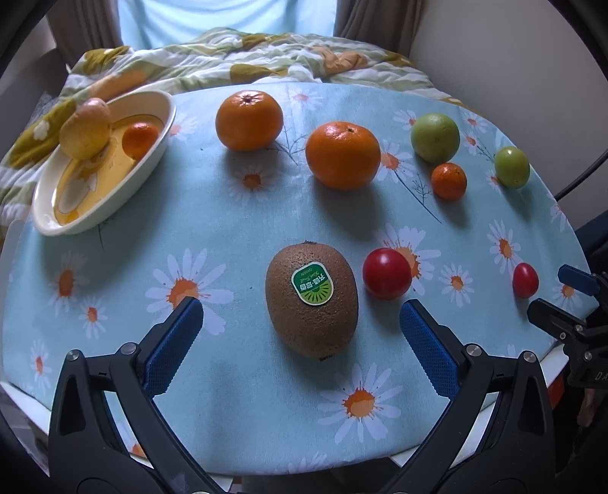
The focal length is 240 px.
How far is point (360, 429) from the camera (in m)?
0.101
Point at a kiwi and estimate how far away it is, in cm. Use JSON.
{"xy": [322, 330], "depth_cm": 10.5}
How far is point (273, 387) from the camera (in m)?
0.114
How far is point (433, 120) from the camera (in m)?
0.179
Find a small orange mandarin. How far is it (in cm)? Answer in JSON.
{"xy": [342, 151], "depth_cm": 15.0}
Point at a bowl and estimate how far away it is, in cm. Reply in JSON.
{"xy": [157, 103], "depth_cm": 19.9}
